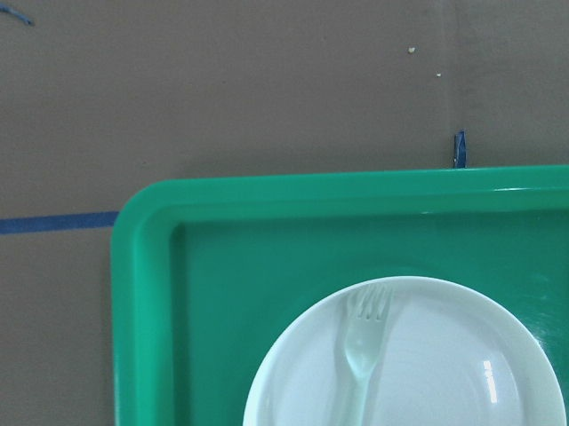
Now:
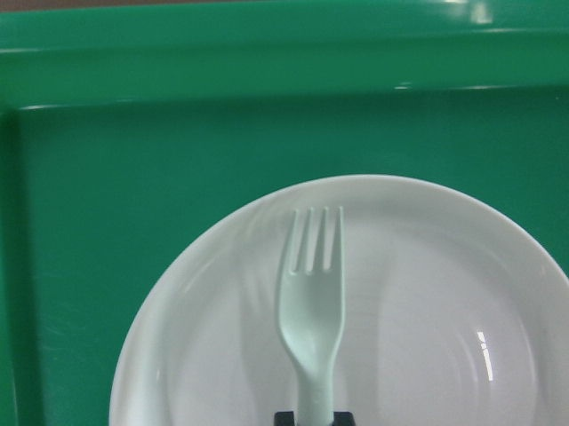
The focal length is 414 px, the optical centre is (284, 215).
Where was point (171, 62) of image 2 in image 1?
[290, 205]
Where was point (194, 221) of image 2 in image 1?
[294, 296]
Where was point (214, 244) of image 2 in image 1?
[312, 316]
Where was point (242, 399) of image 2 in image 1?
[323, 414]
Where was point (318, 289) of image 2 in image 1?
[376, 345]
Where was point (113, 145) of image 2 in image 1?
[244, 246]
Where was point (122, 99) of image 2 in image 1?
[251, 218]
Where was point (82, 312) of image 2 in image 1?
[220, 353]
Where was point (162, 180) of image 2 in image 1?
[274, 269]
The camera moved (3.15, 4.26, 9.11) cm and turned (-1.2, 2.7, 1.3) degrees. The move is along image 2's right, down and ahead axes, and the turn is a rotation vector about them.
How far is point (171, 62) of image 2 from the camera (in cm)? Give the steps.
Same point in image 1: (290, 205)
Lens distortion: small
Corrected for the turn = (290, 205) rotated by (1.2, -2.7, -1.3) degrees = (270, 196)
Disparity in y = 196 - 62 = 134 px
Pixels from centre = 196 - 215 = -19 px
Depth = (focal length · move down - pixels from centre · move ahead) / disparity = (414 · 4.26 - (-19) · 9.11) / 134 = (1763.64 - (-173.09)) / 134 = 1936.73 / 134 = 14.5 cm
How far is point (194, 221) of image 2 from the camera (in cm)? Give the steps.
Same point in image 1: (294, 296)
Lens distortion: small
Corrected for the turn = (294, 296) rotated by (1.2, -2.7, -1.3) degrees = (276, 287)
Disparity in x = 276 - 194 = 82 px
Pixels from centre = 276 - 284 = -8 px
Depth = (focal length · move right - pixels from centre · move ahead) / disparity = (414 · 3.15 - (-8) · 9.11) / 82 = (1304.1 - (-72.88)) / 82 = 1376.98 / 82 = 16.8 cm
